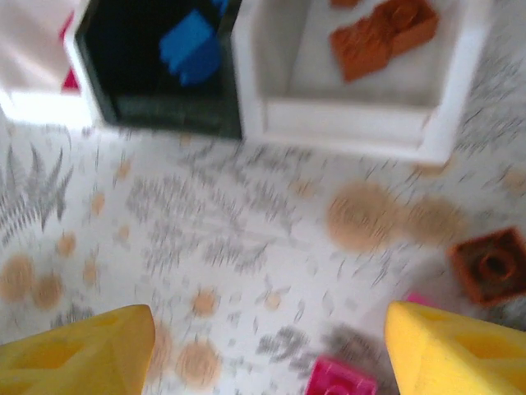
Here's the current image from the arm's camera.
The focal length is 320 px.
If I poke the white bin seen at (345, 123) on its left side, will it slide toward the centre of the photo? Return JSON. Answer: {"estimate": "no"}
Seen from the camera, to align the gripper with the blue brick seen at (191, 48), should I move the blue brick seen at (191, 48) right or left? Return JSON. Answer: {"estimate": "right"}
